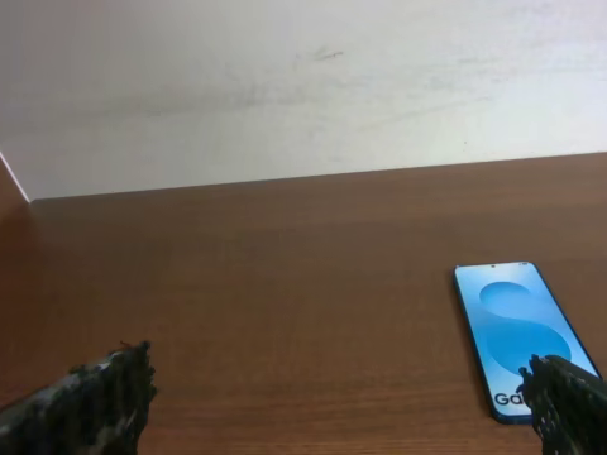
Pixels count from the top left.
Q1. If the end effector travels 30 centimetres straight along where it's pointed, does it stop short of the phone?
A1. Nope

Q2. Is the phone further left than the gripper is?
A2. Nope

